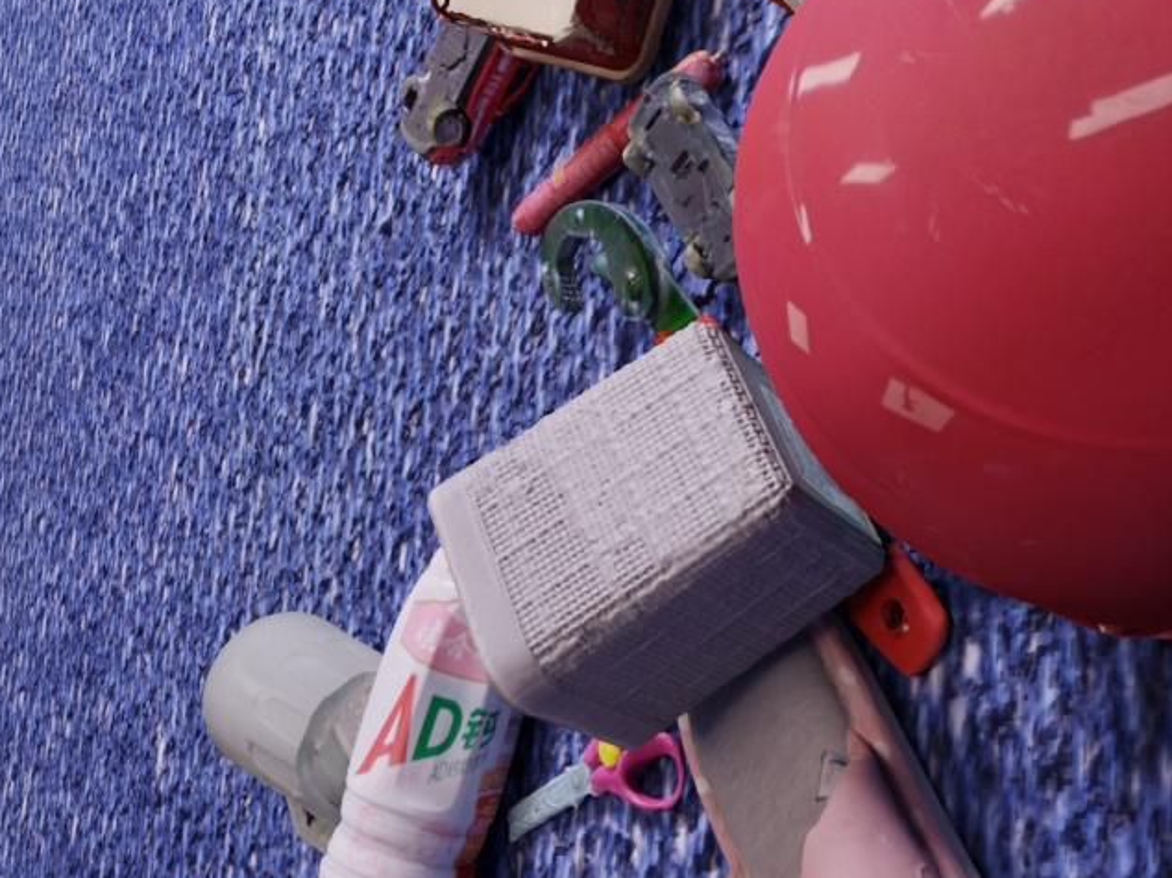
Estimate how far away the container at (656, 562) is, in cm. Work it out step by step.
Endpoints: (481, 660), (800, 435)
True span ≈ 12.9 cm
Span in pixels = √((800 − 481)² + (660 − 435)²) = 390 px
Focal length ≈ 1700 px
Distance from the camera = focal length × true span ÷ span in pixels = 1700 × 12.9 ÷ 390 = 56.2 cm
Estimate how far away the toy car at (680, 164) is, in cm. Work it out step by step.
Endpoints: (633, 110), (735, 275)
True span ≈ 7.7 cm
Span in pixels = √((735 − 633)² + (275 − 110)²) = 194 px
Distance from the camera = focal length × true span ÷ span in pixels = 1700 × 7.7 ÷ 194 = 67.5 cm
